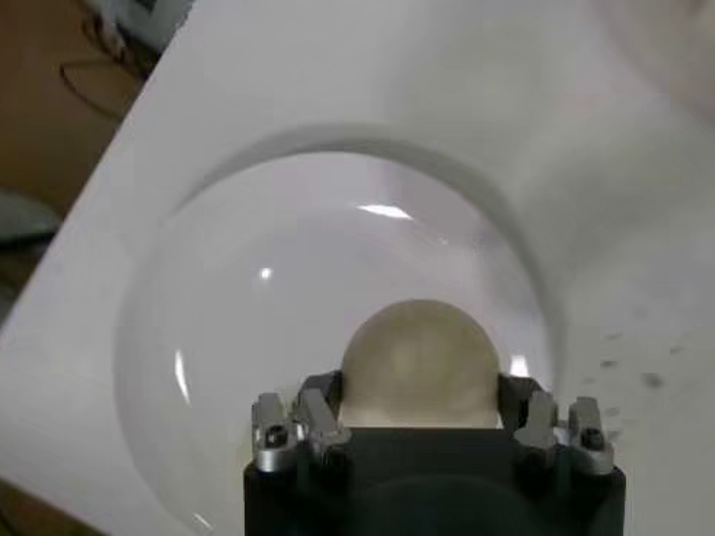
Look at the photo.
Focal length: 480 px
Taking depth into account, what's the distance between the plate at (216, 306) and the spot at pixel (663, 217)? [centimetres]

35.1cm.

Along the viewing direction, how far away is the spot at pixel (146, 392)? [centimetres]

37.0cm.

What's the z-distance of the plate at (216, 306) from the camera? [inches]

14.5in.

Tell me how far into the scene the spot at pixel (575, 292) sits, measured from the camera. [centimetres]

36.2cm.

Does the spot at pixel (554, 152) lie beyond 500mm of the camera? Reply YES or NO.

NO.

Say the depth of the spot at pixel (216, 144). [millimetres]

358mm.

